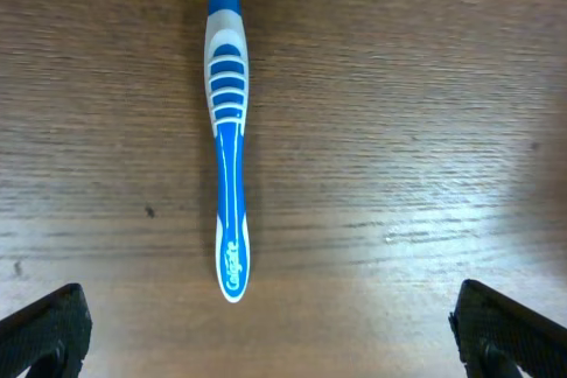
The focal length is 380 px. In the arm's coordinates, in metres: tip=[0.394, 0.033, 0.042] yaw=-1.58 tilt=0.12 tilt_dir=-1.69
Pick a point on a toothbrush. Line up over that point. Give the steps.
Toothbrush: at (225, 51)
Going straight down, the gripper lands at: (254, 191)
Offset right in the picture ≈ -0.008 m
Offset up in the picture ≈ 0.054 m
Picture right, in the arm's axes = (cos(yaw), sin(yaw)) = (cos(-1.58), sin(-1.58)) = (-0.009, -1.000)
Picture up, in the arm's axes = (-sin(yaw), cos(yaw)) = (1.000, -0.009)
Move = offset right × picture right + offset up × picture up = -0.008 × (-0.009, -1.000) + 0.054 × (1.000, -0.009) = (0.054, 0.008) m
Goal = tip + move = (0.394, 0.033) + (0.054, 0.008) = (0.448, 0.041) m
Length of the move = √(0.054² + 0.008²) = 0.055 m
Already lined up (within 0.02 m)? 0.055 ≥ 0.02, so no
